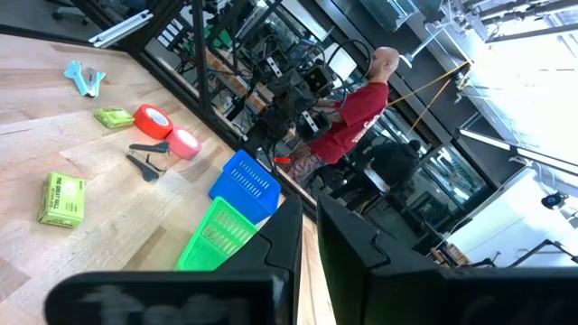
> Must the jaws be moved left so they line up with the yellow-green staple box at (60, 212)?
yes
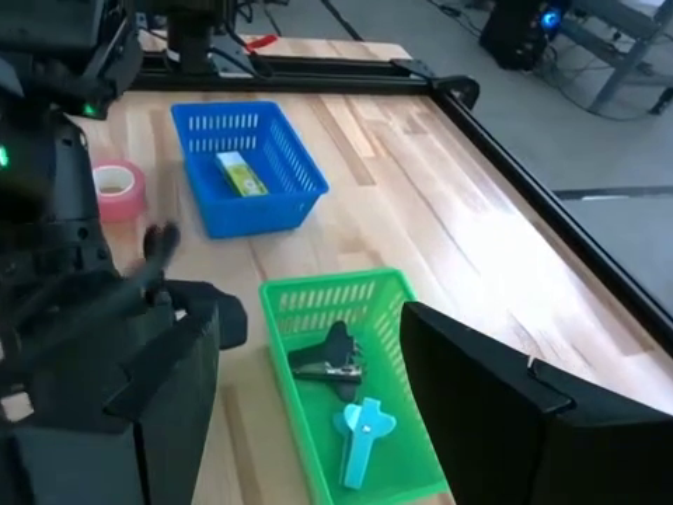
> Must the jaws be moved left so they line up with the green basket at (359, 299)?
no
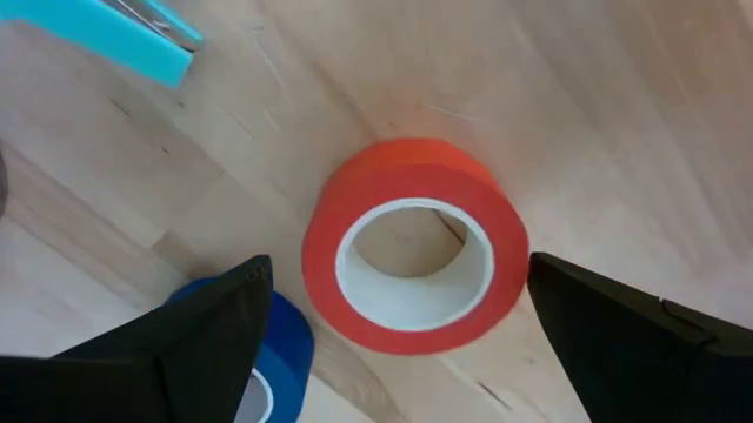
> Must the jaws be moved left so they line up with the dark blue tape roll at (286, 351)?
yes
